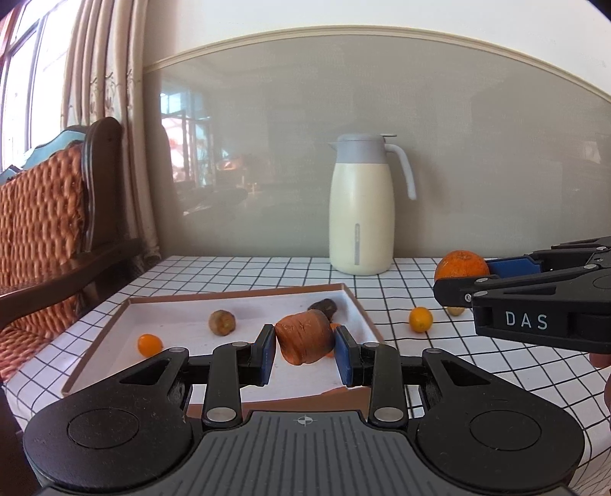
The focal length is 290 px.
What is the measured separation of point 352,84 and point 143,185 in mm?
597

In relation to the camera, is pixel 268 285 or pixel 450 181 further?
pixel 450 181

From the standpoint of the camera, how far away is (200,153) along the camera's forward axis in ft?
2.183

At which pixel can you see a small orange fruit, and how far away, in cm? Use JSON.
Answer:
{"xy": [421, 319], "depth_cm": 35.5}

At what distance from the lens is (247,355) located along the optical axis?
0.105 m

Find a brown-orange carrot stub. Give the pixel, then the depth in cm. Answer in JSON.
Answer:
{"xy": [304, 338], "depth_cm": 13.8}

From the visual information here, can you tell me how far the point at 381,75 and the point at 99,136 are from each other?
2.305ft

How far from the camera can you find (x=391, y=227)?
1.814 feet

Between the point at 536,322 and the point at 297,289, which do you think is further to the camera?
the point at 297,289

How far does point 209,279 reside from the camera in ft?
1.852

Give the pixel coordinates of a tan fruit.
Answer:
(455, 310)

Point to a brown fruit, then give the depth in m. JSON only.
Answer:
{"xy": [222, 322], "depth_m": 0.368}

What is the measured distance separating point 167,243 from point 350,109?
61.0cm

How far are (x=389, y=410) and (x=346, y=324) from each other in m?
0.335

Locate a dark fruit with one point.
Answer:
(324,306)

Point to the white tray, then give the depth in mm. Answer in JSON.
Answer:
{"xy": [183, 324], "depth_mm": 396}

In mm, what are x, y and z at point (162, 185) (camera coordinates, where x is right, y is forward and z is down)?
(-397, 705, -218)

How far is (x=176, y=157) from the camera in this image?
0.674 metres

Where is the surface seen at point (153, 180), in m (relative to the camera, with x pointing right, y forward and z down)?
(-0.427, 0.703, -0.234)

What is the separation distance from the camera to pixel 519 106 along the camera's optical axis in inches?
19.67

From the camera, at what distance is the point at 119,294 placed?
49.5 cm

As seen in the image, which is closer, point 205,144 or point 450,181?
point 450,181

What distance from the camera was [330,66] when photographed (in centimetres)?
55.4
